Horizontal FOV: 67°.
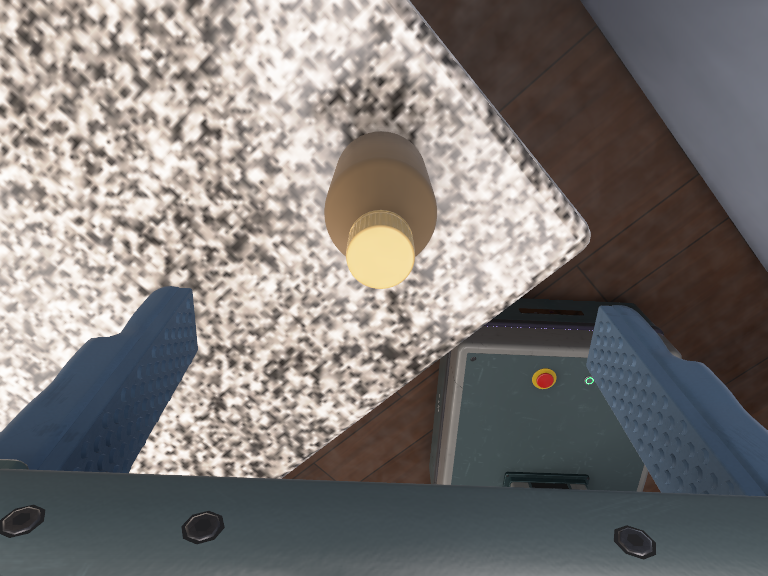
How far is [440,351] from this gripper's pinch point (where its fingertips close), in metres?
0.23

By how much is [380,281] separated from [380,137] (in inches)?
4.40

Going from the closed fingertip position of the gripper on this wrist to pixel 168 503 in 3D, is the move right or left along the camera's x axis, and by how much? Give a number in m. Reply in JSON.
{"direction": "left", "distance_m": 0.029}

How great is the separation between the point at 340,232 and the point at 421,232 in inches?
1.37

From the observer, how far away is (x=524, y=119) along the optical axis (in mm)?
1196

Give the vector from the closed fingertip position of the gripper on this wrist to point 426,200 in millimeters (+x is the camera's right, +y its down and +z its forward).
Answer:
(15, -49, 90)

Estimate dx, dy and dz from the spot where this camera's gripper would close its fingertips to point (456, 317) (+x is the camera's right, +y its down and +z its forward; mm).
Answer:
(43, 8, 209)

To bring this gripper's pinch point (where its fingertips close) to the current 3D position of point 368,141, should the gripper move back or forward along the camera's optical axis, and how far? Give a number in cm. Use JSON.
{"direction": "forward", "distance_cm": 13.3}

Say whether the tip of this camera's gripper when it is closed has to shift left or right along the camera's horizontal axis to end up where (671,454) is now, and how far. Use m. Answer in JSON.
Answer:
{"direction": "right", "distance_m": 0.055}

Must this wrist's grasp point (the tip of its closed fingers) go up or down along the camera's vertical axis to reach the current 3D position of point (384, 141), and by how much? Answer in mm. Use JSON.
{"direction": "up", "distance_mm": 85}

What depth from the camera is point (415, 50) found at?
12.11 inches

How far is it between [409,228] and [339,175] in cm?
4.9

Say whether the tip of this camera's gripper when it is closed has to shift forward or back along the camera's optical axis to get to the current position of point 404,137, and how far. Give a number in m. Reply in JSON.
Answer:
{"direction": "forward", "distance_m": 0.163}

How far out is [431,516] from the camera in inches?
2.77

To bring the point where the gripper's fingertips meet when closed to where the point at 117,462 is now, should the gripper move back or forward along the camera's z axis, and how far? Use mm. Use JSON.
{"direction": "back", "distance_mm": 48}

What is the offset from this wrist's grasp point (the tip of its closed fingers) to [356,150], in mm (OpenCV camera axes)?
(-17, -79, 122)

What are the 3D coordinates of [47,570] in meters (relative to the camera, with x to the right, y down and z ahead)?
(-0.035, 0.030, 0.061)

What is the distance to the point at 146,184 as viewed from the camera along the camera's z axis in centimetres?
33.7

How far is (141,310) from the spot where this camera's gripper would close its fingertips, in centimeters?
6.6

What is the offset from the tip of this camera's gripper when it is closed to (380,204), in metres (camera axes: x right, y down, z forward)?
(-0.005, -0.045, 0.073)
